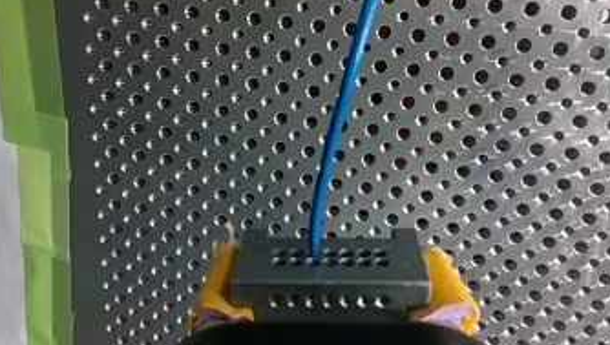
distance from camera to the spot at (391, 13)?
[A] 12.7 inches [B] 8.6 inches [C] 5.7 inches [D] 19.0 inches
[A]
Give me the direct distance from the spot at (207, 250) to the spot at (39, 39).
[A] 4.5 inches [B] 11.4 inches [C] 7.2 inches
[C]
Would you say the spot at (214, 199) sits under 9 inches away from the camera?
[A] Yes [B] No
[B]
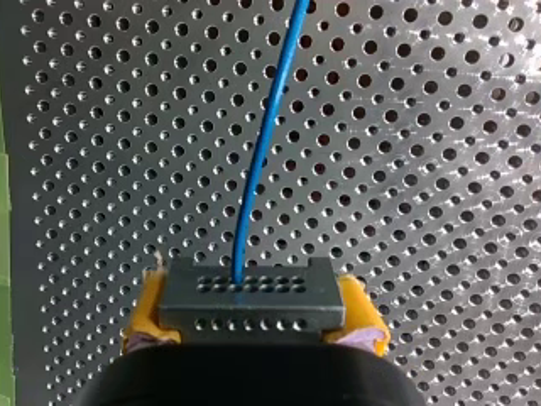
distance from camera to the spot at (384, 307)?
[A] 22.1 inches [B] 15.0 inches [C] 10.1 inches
[B]
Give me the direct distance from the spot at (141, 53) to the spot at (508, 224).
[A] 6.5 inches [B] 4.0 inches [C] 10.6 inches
[C]
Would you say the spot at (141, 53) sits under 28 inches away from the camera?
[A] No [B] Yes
[B]
